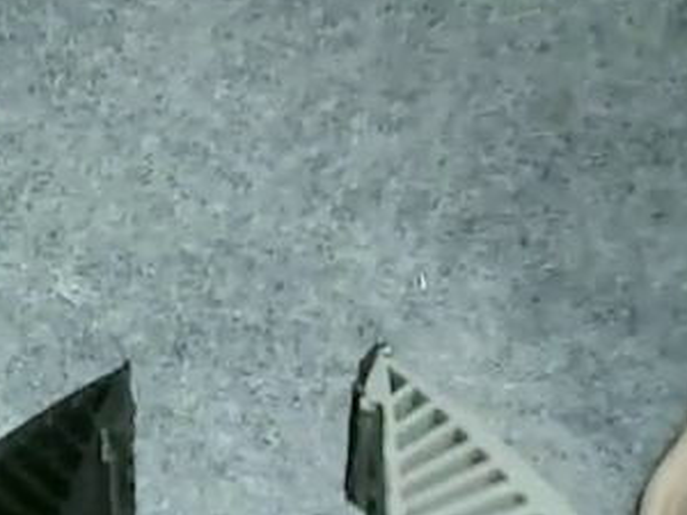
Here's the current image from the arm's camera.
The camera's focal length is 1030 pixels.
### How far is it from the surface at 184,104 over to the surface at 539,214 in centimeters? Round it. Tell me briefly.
Roughly 7cm in a straight line.

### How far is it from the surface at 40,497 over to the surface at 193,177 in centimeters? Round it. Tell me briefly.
Roughly 10cm in a straight line.

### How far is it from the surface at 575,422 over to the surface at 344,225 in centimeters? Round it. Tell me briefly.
Roughly 6cm in a straight line.

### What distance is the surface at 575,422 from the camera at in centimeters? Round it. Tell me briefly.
About 21cm.

